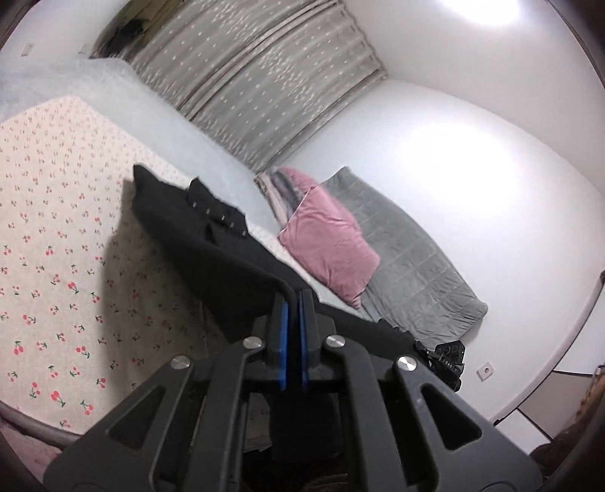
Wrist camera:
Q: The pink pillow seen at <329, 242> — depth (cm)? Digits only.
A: 109
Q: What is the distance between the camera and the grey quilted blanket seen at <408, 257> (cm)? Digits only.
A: 138
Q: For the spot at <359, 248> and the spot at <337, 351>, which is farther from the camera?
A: spot at <359, 248>
